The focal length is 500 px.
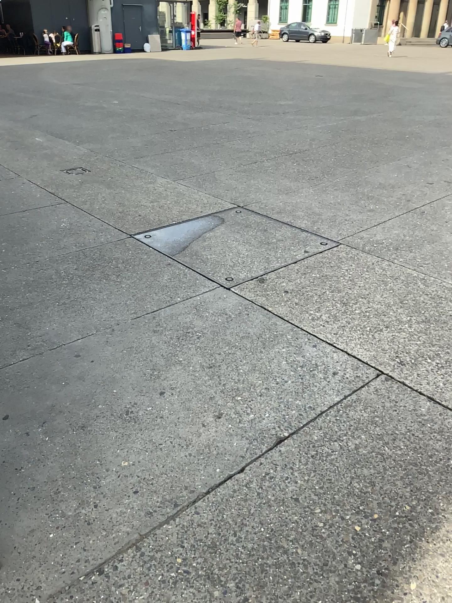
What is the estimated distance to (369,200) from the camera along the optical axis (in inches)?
192

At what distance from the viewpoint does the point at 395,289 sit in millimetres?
3318

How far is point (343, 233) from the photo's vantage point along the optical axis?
4.18 meters

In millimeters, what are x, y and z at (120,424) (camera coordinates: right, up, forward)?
(-448, -550, 2141)

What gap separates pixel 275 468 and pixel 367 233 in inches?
108

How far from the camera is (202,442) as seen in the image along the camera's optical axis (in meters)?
2.06

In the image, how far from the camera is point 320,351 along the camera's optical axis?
2.66 m

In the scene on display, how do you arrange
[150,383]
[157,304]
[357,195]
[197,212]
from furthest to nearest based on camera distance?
[357,195], [197,212], [157,304], [150,383]

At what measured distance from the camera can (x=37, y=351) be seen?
2605 mm

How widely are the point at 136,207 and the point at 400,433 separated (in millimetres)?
3262

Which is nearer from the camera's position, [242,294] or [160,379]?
[160,379]

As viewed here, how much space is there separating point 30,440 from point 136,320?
1.01 meters

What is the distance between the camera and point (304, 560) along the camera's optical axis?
1.60 meters

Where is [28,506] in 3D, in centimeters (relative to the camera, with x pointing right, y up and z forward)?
(-69, -74, 176)

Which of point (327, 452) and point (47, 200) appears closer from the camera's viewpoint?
point (327, 452)

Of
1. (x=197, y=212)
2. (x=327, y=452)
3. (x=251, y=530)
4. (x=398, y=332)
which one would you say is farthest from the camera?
(x=197, y=212)

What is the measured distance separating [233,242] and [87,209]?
1.49 m

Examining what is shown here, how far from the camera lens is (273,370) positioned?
2.50 metres

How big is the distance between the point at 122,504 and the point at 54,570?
11.7 inches

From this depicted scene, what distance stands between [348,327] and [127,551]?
1.75 metres

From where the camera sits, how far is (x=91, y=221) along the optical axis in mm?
4312

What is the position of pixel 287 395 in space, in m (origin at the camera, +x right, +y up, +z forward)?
(0.29, -0.47, 2.33)

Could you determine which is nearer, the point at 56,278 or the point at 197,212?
the point at 56,278
